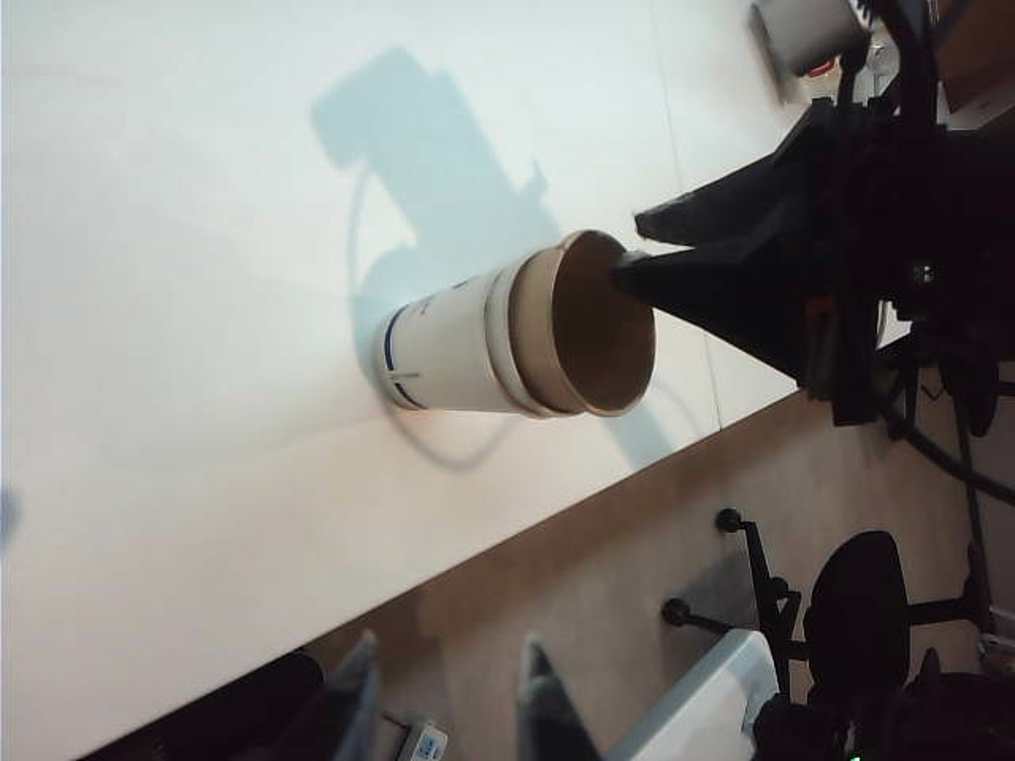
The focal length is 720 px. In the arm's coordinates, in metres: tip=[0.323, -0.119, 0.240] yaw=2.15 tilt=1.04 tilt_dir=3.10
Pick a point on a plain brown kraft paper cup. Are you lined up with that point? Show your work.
Plain brown kraft paper cup: at (582, 336)
Where the gripper would land, going straight down: (35, 606)
Error right in the picture: about 0.171 m
Error up in the picture: about 0.120 m
Picture right, in the arm's axes = (cos(yaw), sin(yaw)) = (cos(2.15), sin(2.15)) = (-0.547, 0.837)
Picture up, in the arm's axes = (-sin(yaw), cos(yaw)) = (-0.837, -0.547)
Move = error right * picture right + error up * picture up = 0.171 * (-0.547, 0.837) + 0.120 * (-0.837, -0.547) = (-0.194, 0.077) m
Target = tip + move = (0.323, -0.119) + (-0.194, 0.077) = (0.129, -0.042) m
Length of the move = sqrt((-0.194)^2 + 0.077^2) = 0.209 m
Lined up (within 0.02 m)? 0.209 >= 0.02, so no
